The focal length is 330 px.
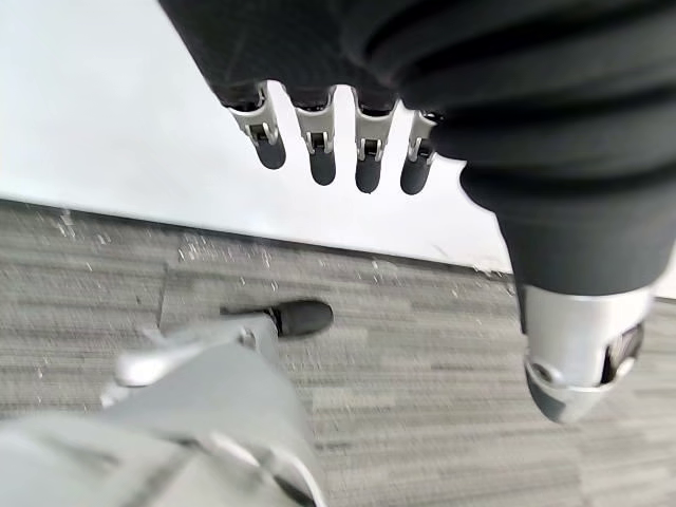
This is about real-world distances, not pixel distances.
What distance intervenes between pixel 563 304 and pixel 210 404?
161mm

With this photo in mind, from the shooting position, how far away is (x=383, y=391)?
0.65 metres

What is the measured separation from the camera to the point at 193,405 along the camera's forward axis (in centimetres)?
16.6

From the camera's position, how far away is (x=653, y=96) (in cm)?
4.4

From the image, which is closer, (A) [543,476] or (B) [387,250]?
(B) [387,250]

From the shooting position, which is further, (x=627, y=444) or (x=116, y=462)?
(x=627, y=444)

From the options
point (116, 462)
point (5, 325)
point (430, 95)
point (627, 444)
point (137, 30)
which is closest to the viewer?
point (430, 95)

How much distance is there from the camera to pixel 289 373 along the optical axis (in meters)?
0.59

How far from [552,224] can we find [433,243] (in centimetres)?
52.5

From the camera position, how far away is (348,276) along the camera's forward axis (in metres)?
0.65

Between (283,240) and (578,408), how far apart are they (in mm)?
542

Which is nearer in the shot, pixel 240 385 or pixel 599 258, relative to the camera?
pixel 599 258

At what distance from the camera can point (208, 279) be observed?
558 mm

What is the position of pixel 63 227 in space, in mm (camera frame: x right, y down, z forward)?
(-423, -67, 498)

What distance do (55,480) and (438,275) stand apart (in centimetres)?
67.5

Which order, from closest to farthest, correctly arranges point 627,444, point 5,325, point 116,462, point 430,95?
point 430,95
point 116,462
point 5,325
point 627,444

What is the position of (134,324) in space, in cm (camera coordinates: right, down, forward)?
(-32.7, 8.2, 51.5)

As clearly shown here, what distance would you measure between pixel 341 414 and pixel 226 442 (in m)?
0.50

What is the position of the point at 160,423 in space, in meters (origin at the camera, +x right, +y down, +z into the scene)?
(-0.082, 0.067, 0.147)

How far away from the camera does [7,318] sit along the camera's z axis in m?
0.46

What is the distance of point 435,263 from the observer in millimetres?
711

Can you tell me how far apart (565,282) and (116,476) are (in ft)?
0.52

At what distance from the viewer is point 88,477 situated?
0.12 m
